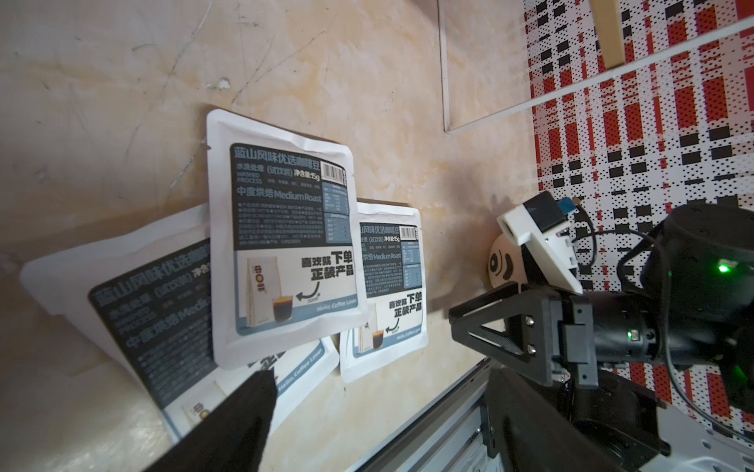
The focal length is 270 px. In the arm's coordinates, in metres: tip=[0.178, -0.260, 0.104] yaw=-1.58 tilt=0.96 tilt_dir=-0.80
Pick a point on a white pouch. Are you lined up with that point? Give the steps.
White pouch: at (289, 294)
Going straight down, the gripper lands at: (283, 344)
Error right in the picture ≈ 0.002 m
Error up in the picture ≈ 0.026 m
Picture right, in the arm's axes = (cos(yaw), sin(yaw)) = (cos(-1.58), sin(-1.58)) = (-0.009, -1.000)
Picture up, in the arm's axes = (-sin(yaw), cos(yaw)) = (1.000, -0.009)
Move = error right · picture right + error up · picture up = 0.002 · (-0.009, -1.000) + 0.026 · (1.000, -0.009) = (0.026, -0.002) m
New position = tip + move = (0.178, -0.260) + (0.026, -0.002) = (0.204, -0.262) m
Length of the move = √(0.026² + (-0.002)²) = 0.026 m
Lined up (within 0.02 m)? 0.026 ≥ 0.02, so no
